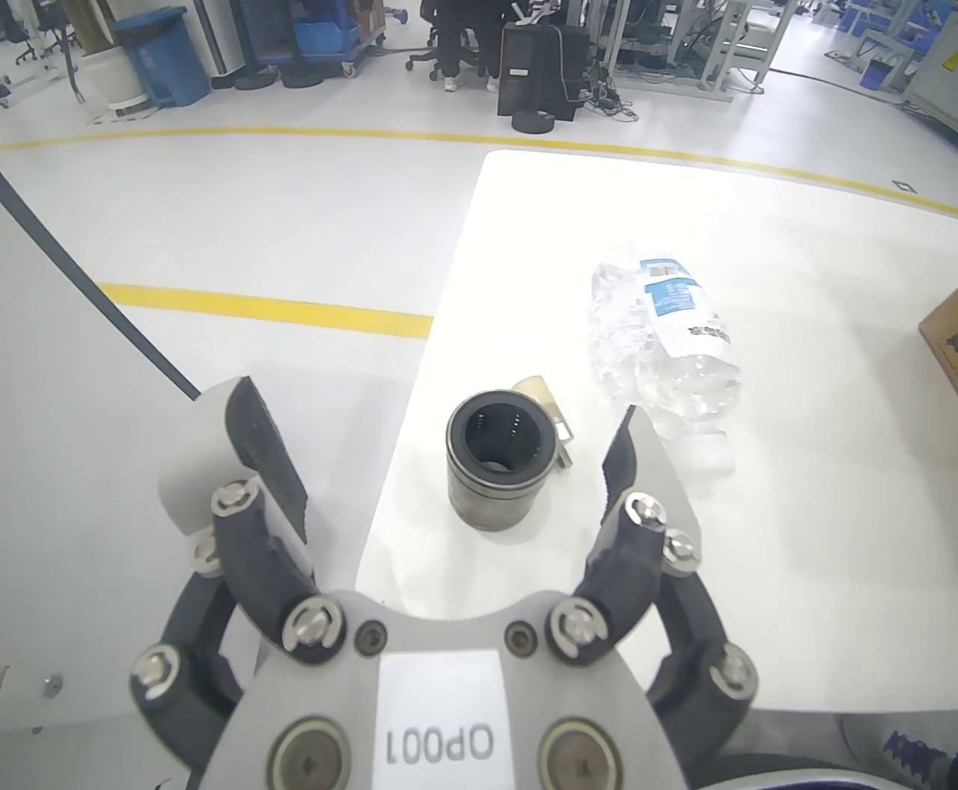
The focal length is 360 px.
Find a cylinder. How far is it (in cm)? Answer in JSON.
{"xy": [500, 437], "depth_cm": 18.7}
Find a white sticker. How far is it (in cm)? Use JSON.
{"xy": [440, 706], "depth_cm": 4.9}
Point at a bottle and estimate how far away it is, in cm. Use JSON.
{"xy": [660, 349], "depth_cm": 22.2}
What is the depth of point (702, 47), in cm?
276.2
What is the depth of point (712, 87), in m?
2.62
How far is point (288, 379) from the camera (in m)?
1.03
